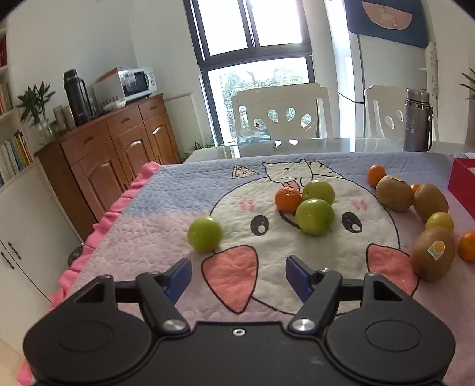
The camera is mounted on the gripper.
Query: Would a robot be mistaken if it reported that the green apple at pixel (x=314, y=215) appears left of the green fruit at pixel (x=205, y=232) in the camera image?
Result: yes
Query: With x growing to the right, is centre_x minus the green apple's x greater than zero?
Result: no
